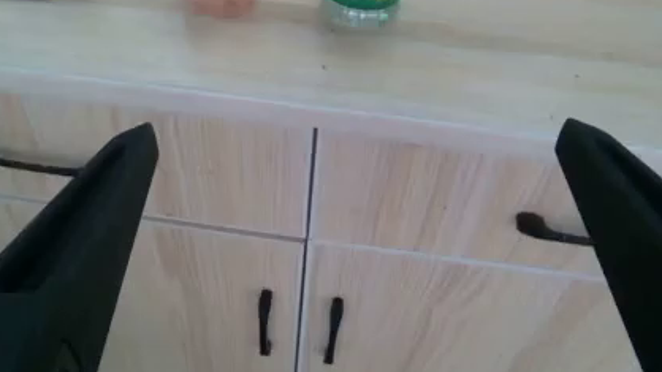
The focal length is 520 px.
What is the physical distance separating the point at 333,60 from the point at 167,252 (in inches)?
10.16

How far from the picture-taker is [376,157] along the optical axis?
37.5cm

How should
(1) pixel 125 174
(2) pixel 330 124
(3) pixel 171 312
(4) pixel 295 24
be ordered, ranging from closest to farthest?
(1) pixel 125 174, (2) pixel 330 124, (4) pixel 295 24, (3) pixel 171 312

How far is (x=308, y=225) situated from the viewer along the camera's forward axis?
44.6cm

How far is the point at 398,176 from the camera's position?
15.21 inches

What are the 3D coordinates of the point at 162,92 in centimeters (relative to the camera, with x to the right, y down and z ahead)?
(-12.3, -6.8, 36.9)

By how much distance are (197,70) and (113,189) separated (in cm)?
30.8

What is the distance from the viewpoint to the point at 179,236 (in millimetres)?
487

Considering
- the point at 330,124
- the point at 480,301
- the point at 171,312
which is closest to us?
the point at 330,124

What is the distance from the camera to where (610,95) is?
406 millimetres

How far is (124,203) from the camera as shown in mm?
101

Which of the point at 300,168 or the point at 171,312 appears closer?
the point at 300,168

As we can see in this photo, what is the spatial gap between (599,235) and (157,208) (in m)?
0.408

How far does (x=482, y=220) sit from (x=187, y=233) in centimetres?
26.3

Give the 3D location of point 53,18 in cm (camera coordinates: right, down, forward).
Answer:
(-23.2, -14.0, 41.7)

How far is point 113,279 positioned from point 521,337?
55.8cm

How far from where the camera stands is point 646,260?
9.0 centimetres

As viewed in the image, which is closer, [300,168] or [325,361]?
[300,168]

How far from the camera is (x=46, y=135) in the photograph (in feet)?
1.307

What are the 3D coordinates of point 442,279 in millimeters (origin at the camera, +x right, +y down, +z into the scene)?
(104, 87, 493)

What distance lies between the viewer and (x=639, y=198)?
0.314ft

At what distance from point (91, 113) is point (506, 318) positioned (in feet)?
1.441

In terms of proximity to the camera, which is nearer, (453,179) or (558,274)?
(453,179)
